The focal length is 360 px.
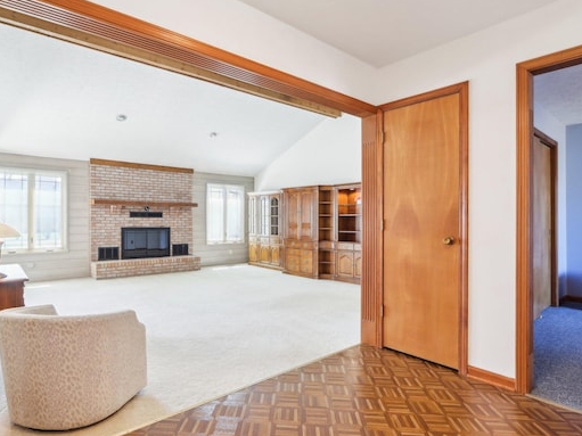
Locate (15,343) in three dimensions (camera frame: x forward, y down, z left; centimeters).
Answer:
(194, 73, 160)

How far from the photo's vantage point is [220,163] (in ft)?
29.5

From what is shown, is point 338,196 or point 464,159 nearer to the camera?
point 464,159

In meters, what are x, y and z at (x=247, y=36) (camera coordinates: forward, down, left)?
(2.46, -1.26, 0.31)

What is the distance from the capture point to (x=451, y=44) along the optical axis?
10.1 feet

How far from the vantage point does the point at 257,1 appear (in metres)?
2.41

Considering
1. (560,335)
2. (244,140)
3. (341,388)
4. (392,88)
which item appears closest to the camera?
(341,388)

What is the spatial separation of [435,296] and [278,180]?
667cm

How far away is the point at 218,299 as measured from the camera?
18.1 feet

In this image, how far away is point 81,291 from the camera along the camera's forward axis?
19.2ft

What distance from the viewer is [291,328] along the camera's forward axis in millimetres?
4150

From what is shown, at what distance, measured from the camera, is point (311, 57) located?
115 inches

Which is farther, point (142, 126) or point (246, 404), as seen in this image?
point (142, 126)

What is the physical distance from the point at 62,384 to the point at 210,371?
1.19 m

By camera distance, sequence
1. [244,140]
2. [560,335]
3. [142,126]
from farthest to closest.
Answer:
1. [244,140]
2. [142,126]
3. [560,335]

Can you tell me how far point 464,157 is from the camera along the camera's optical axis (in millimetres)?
2970

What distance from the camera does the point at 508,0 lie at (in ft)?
8.28

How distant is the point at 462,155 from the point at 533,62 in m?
0.75

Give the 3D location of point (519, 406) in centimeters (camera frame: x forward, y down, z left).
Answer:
(251, 126, -151)

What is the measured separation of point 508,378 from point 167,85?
5788 millimetres

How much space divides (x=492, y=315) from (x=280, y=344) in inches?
74.1

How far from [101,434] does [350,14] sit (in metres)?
3.18

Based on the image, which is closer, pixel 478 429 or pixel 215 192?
pixel 478 429
